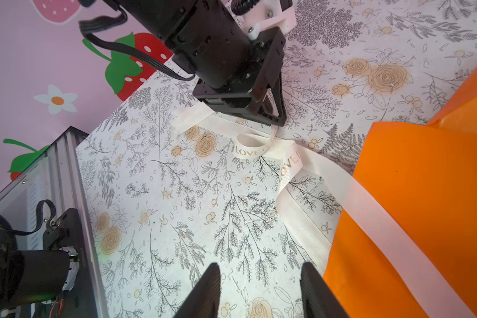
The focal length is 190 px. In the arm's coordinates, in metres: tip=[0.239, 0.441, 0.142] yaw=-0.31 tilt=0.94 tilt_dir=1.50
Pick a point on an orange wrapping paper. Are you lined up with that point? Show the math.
Orange wrapping paper: pixel (433, 176)
Spot straight below the gripper: (295, 267)
Gap right in the image ≈ 0.128 m
Gap up in the image ≈ 0.065 m
Image right, in the arm's axes = (cos(yaw), sin(yaw)) = (cos(-0.31), sin(-0.31)) = (0.952, -0.305)
Image up, in the arm's axes = (-sin(yaw), cos(yaw)) = (0.305, 0.952)
Move = gap right · image right + gap up · image up = 0.128 · (0.952, -0.305) + 0.065 · (0.305, 0.952) = (0.142, 0.023) m
New position = tip + move = (0.239, 0.441) + (0.142, 0.023) = (0.381, 0.464) m
Length of the move = √(0.142² + 0.023²) = 0.144 m
Lined up (within 0.02 m)? 0.144 ≥ 0.02, so no
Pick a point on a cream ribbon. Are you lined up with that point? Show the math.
Cream ribbon: pixel (250, 143)
Spot straight below the gripper: (295, 267)
Gap right in the image ≈ -0.051 m
Gap up in the image ≈ 0.150 m
Image right, in the arm's axes = (cos(yaw), sin(yaw)) = (cos(-0.31), sin(-0.31)) = (0.952, -0.305)
Image up, in the arm's axes = (-sin(yaw), cos(yaw)) = (0.305, 0.952)
Move = gap right · image right + gap up · image up = -0.051 · (0.952, -0.305) + 0.150 · (0.305, 0.952) = (-0.003, 0.158) m
New position = tip + move = (0.239, 0.441) + (-0.003, 0.158) = (0.236, 0.599) m
Length of the move = √((-0.003)² + 0.158²) = 0.158 m
Lined up (within 0.02 m)? 0.158 ≥ 0.02, so no
